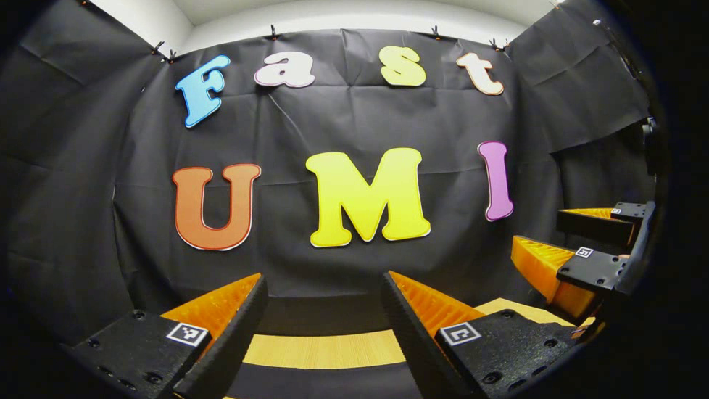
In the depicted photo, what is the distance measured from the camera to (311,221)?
0.632m

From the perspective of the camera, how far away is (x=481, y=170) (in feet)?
2.412

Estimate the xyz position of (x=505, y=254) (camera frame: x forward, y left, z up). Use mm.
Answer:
(718, -571, -240)

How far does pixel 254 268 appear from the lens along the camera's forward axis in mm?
585

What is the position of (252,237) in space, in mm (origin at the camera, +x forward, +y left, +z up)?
(600, 283, -126)

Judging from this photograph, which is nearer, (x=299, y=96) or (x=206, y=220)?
(x=206, y=220)

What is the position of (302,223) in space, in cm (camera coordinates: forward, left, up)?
(62.7, 14.2, -7.8)

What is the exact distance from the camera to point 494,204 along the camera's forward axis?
0.707 metres

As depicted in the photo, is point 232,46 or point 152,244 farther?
point 232,46

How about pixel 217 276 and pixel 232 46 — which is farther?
pixel 232 46

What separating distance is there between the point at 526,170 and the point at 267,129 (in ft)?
3.296

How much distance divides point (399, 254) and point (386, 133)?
0.436 m

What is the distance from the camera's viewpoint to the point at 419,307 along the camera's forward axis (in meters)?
0.102

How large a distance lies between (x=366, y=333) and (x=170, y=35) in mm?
2470

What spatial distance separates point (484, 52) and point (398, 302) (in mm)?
1528

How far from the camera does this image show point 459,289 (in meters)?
0.684

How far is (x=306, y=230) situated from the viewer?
24.57 inches

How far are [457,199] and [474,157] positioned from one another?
0.202 meters

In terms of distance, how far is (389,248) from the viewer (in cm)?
64.9

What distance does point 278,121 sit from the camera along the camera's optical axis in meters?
0.699

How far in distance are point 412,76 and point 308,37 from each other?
21.26 inches
